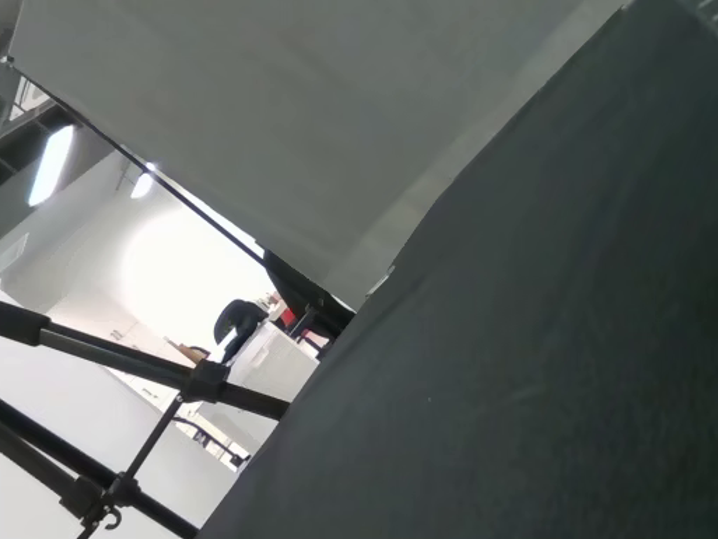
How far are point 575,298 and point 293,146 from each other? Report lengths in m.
Approximately 1.754m.
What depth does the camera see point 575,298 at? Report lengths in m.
Approximately 0.265m.
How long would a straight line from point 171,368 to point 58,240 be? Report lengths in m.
Approximately 5.897m.
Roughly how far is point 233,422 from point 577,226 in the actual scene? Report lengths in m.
Approximately 2.004m.
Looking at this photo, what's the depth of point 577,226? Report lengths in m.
Approximately 0.328m.
